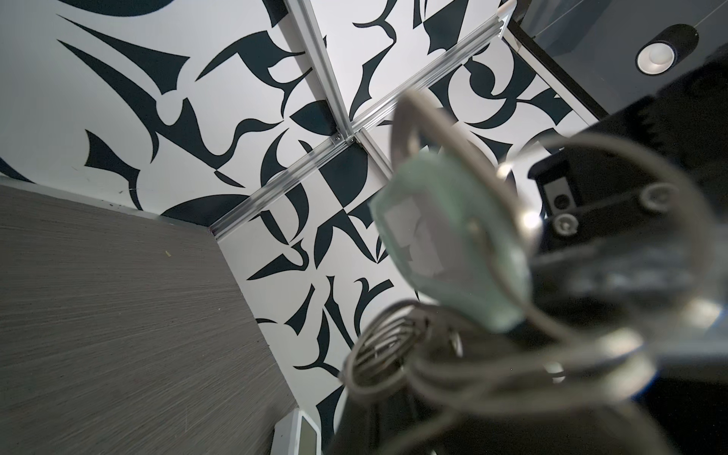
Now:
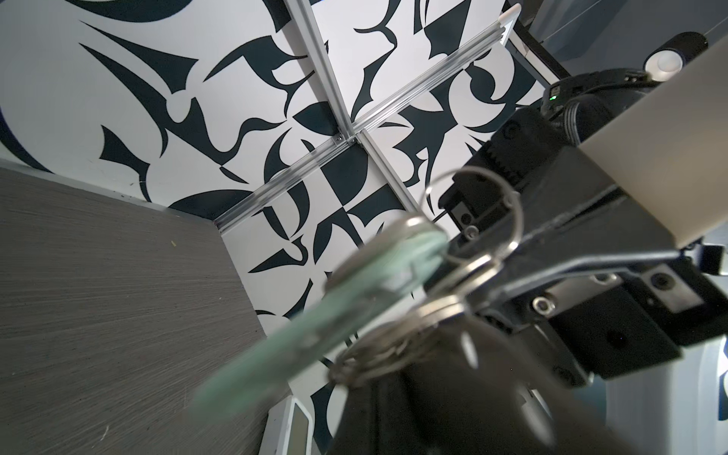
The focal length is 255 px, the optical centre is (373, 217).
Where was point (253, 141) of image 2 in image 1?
[248, 143]
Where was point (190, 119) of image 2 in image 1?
[182, 121]
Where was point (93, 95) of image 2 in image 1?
[75, 97]
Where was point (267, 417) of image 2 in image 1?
[273, 434]
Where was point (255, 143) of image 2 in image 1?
[251, 145]
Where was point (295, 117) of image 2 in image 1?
[292, 117]
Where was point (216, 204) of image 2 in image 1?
[211, 209]
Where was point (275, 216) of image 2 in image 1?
[273, 220]
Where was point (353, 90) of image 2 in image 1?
[351, 87]
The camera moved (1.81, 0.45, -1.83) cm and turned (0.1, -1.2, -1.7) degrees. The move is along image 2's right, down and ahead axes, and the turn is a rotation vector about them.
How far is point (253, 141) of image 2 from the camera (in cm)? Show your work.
Same point in image 1: (248, 143)
Lens distortion: small
Corrected for the turn = (248, 143) rotated by (-0.1, 1.2, 1.7) degrees = (257, 141)
Disparity in x = 257 - 253 = 4 px, too small to triangulate
Depth by eye ≈ 55.2 cm
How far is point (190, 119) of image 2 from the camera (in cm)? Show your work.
Same point in image 1: (182, 121)
Lens distortion: small
Corrected for the turn = (182, 121) rotated by (-0.1, 1.2, 1.7) degrees = (193, 117)
Disparity in x = 193 - 190 = 3 px, too small to triangulate
Depth by eye ≈ 43.4 cm
